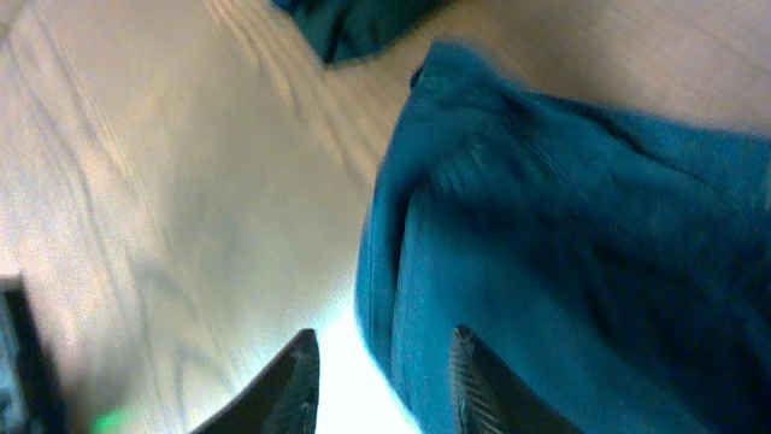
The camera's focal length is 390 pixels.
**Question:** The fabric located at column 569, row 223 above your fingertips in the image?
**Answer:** Yes.

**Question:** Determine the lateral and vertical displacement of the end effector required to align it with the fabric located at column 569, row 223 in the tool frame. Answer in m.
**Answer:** Go 0.103 metres to the right and 0.022 metres down.

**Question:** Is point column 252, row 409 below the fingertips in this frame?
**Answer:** Yes.

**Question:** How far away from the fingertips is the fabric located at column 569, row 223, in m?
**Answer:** 0.162 metres from the fingertips.

